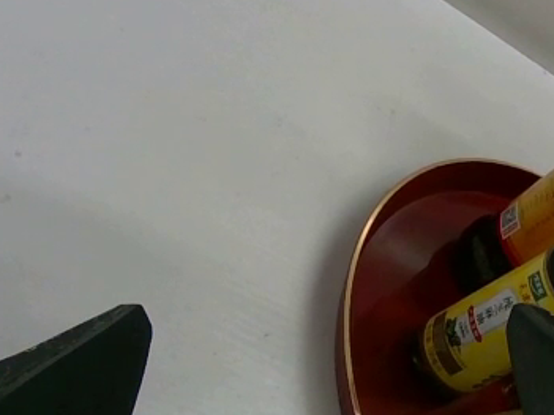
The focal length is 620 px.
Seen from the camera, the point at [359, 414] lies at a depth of 0.26 m.
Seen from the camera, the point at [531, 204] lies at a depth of 0.32 m.
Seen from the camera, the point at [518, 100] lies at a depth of 0.51 m.
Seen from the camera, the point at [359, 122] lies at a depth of 0.41 m.
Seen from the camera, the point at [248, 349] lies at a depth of 0.29 m.
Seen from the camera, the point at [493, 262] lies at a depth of 0.33 m.
